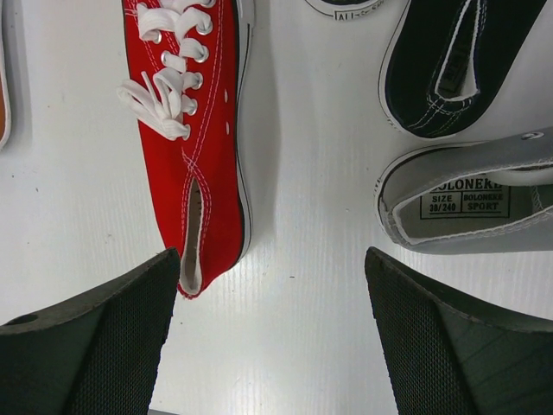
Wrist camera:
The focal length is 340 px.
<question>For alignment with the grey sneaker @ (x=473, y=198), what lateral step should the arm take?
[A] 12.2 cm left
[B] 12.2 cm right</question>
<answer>B</answer>
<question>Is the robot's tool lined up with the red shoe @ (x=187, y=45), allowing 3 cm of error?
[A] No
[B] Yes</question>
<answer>A</answer>
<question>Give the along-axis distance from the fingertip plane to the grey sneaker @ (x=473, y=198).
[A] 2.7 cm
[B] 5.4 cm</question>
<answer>B</answer>
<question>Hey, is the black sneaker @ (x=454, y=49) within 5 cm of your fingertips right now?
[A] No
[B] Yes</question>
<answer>A</answer>
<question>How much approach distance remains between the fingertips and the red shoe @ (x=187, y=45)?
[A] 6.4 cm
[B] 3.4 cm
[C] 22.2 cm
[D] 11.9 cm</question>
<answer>D</answer>
